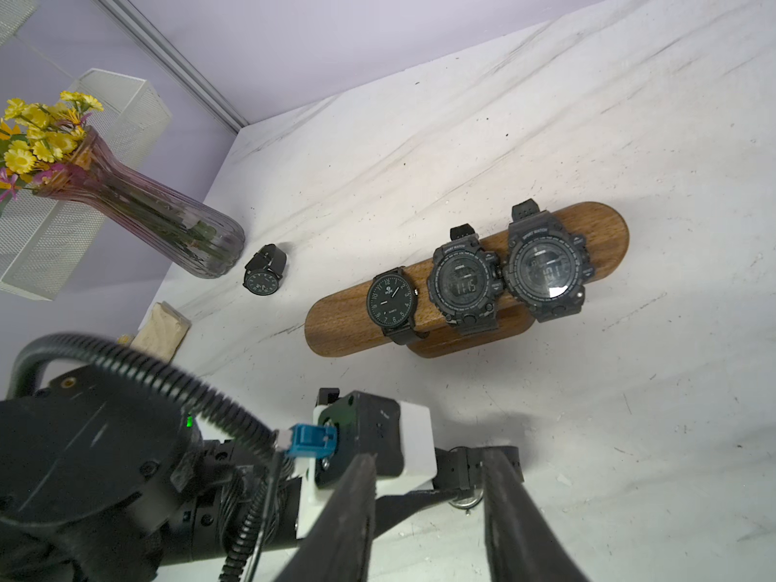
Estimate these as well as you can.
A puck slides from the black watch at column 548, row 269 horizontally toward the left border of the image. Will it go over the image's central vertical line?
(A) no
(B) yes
B
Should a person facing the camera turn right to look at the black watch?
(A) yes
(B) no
B
